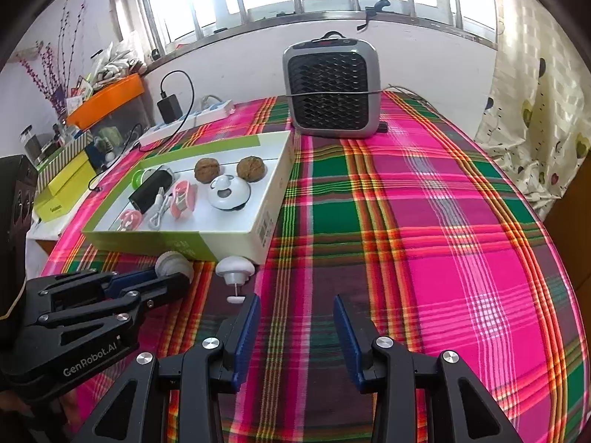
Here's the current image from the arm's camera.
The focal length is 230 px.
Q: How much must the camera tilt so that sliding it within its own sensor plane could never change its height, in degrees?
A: 46
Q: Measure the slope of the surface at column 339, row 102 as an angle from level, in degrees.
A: 84
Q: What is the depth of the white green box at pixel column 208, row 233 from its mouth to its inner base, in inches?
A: 1.4
